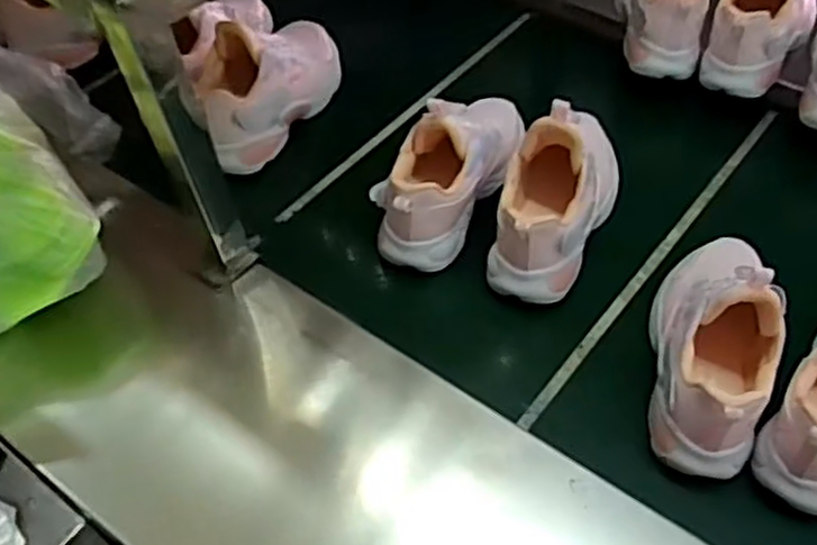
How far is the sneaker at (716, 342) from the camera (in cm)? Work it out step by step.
Edges: (727, 236), (716, 479)
True size across the view ~ 18.2 cm
Apparent size = sqrt((727 - 716)**2 + (479 - 236)**2) = 243 px
Focal length ~ 790 px
Distance = focal length * true size / apparent size = 790 * 18.2 / 243 = 59.2 cm
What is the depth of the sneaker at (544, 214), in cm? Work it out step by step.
Edges: (593, 115), (502, 295)
True size across the view ~ 17.7 cm
Apparent size = sqrt((593 - 502)**2 + (295 - 115)**2) = 202 px
Distance = focal length * true size / apparent size = 790 * 17.7 / 202 = 69.2 cm
